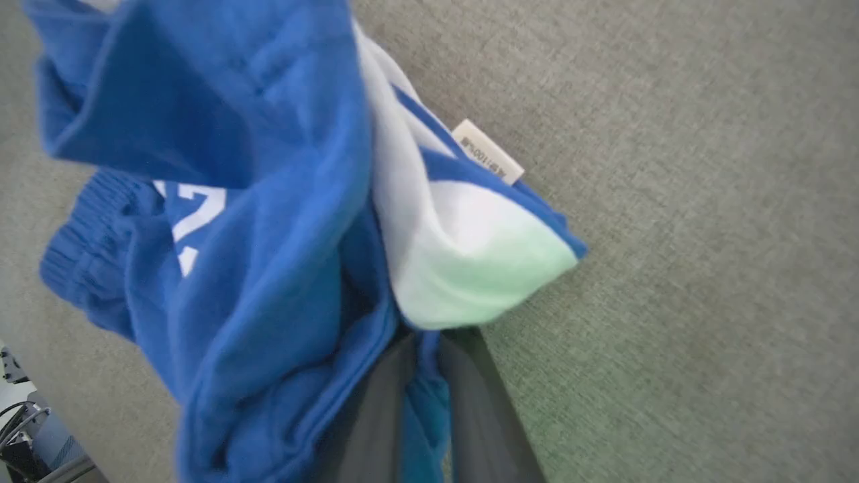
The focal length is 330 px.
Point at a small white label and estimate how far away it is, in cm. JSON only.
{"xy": [488, 151], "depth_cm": 12.5}
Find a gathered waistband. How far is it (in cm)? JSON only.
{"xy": [80, 248], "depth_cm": 10.7}
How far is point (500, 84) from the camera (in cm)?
13.5
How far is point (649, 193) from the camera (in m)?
0.120
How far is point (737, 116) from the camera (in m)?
0.120
